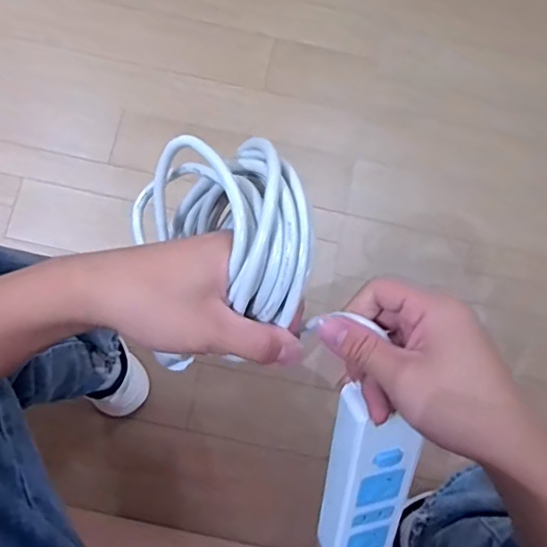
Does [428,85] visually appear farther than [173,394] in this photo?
Yes

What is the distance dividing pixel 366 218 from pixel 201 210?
0.60 m

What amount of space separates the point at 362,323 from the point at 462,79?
38.12 inches

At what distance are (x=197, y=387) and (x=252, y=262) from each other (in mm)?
616

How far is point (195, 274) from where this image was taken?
30.0 centimetres

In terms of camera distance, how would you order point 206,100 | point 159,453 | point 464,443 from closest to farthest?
point 464,443 → point 159,453 → point 206,100

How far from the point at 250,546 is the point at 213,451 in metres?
0.15

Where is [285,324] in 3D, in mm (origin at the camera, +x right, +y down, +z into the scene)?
(7, 30, 319)

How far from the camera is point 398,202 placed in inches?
37.95

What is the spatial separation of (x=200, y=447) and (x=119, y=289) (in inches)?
25.02

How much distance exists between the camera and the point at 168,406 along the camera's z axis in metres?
0.88

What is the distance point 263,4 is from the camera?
3.574 ft

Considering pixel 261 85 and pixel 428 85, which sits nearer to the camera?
pixel 261 85

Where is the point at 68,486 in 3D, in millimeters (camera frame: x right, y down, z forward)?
(-318, 330, 841)

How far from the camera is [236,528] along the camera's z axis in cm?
84.8

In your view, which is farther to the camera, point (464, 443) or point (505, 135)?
point (505, 135)

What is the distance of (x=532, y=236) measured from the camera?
1.06 metres

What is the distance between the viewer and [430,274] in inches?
36.72

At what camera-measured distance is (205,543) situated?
2.739 feet

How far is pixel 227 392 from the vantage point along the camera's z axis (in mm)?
879

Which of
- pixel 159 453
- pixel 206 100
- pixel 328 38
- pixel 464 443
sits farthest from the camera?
pixel 328 38

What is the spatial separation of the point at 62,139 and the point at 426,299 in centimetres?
87.8

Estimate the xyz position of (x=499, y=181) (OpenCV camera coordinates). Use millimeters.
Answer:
(447, -182, 1092)
